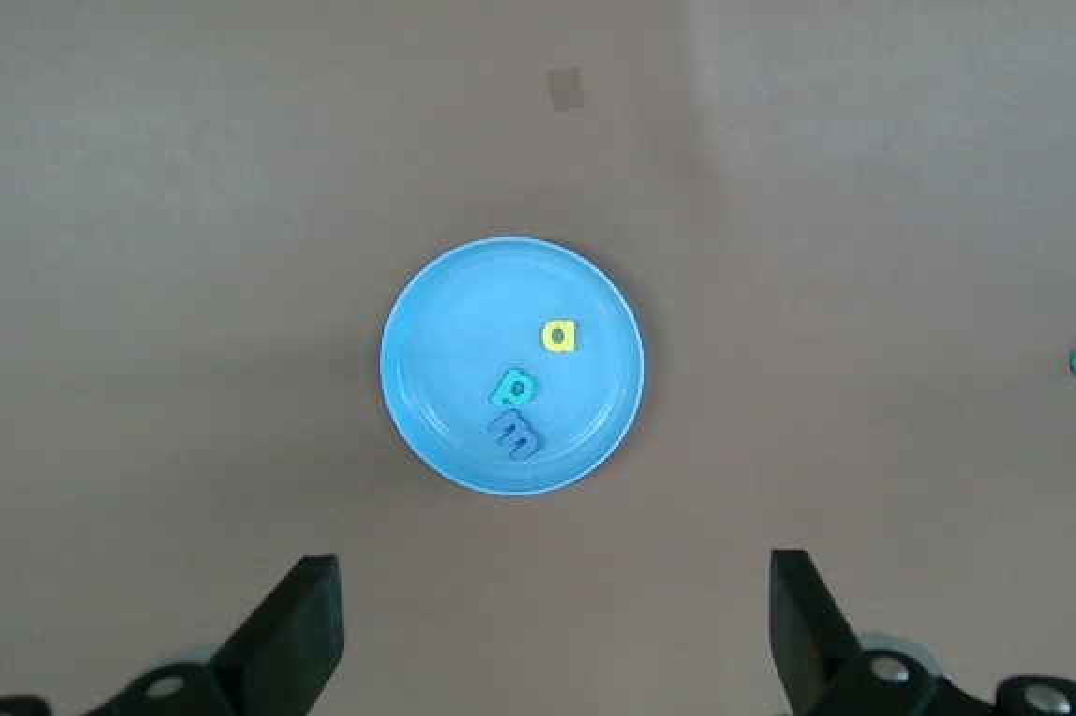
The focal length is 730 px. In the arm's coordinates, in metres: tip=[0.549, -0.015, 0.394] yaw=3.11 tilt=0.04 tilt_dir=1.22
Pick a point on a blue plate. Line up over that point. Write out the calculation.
Blue plate: pixel (513, 350)
Spot straight below the gripper: (598, 307)
Offset right in the picture ≈ -0.067 m
Offset up in the picture ≈ -0.032 m
Picture right, in the arm's axes = (cos(yaw), sin(yaw)) = (cos(3.11), sin(3.11)) = (-1.000, 0.032)
Picture up, in the arm's axes = (-sin(yaw), cos(yaw)) = (-0.032, -1.000)
Move = offset right × picture right + offset up × picture up = -0.067 × (-1.000, 0.032) + (-0.032) × (-0.032, -1.000) = (0.068, 0.030) m
Target = tip + move = (0.549, -0.015) + (0.068, 0.030) = (0.617, 0.015) m
Distance to move = √(0.068² + 0.030²) = 0.074 m
Lined up before moving (within 0.02 m)? 0.074 ≥ 0.02, so no
